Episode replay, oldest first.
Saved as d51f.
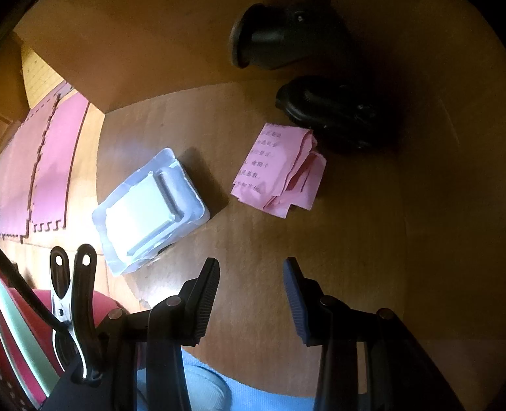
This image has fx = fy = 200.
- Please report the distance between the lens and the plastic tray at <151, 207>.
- The depth is 16.1 cm.
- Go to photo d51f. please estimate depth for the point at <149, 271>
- 18.2 cm from the camera.
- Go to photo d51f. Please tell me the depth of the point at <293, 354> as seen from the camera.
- Somewhere near 16.1 cm.
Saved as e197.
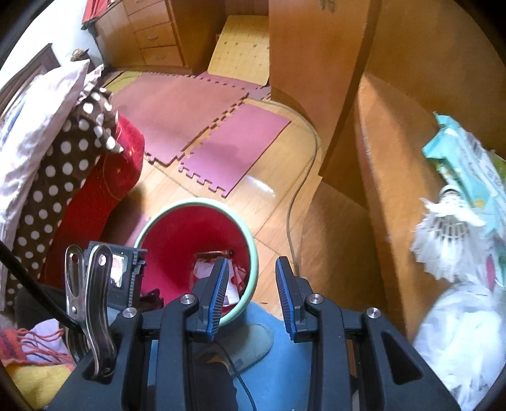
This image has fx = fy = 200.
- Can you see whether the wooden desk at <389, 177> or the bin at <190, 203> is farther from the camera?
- Looks like the bin.
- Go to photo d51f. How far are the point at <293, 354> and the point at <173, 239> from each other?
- About 16.8 cm.
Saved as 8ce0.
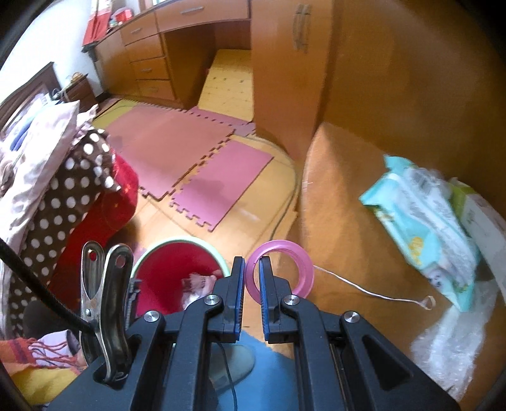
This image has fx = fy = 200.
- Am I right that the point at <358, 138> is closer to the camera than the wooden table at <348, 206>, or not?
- No.
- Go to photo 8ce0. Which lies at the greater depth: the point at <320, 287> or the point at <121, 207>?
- I think the point at <121, 207>.
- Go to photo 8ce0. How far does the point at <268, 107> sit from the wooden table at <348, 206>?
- Around 67.2 cm.
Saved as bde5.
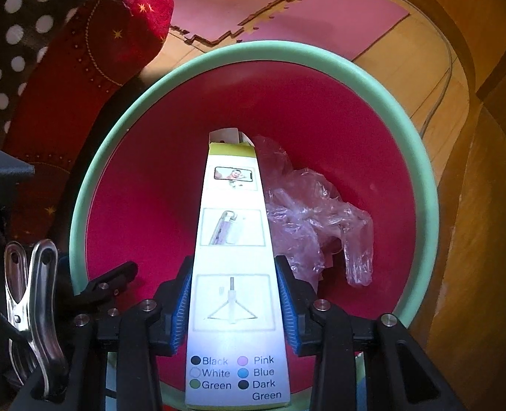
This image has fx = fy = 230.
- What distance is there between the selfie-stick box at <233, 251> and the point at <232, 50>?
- Estimated: 13.1 cm.
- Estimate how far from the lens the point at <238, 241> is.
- Maybe 11.1 cm.
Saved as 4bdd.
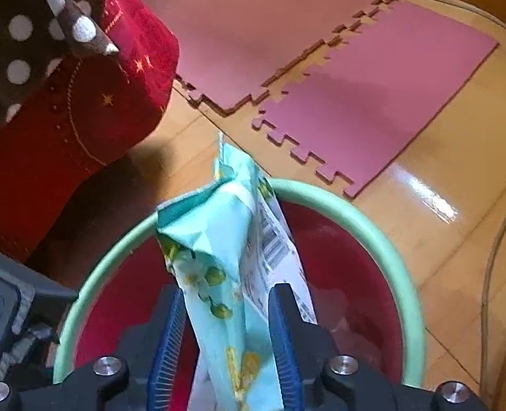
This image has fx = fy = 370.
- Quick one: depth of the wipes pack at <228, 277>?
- About 16.6 cm.
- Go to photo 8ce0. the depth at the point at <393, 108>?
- Depth: 20.2 cm.
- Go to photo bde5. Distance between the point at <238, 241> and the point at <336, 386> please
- They're about 7.9 cm apart.
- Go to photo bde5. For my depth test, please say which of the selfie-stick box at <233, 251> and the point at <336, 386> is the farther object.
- The more distant is the selfie-stick box at <233, 251>.
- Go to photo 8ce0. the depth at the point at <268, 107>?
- Around 72.6 cm.
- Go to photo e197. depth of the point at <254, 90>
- Somewhere near 89.0 cm.
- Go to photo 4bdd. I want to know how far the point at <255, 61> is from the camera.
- Estimated at 72.3 cm.
